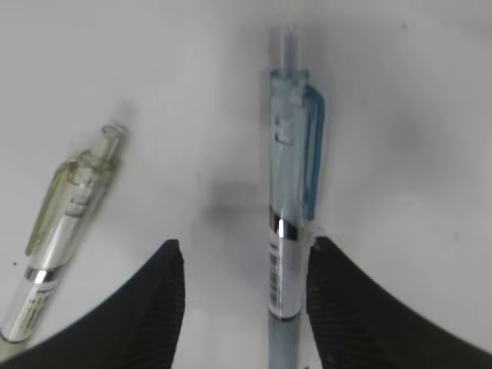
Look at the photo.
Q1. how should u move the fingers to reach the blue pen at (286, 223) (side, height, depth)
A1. Right 1.4 cm, up 0.8 cm, forward 0.2 cm.

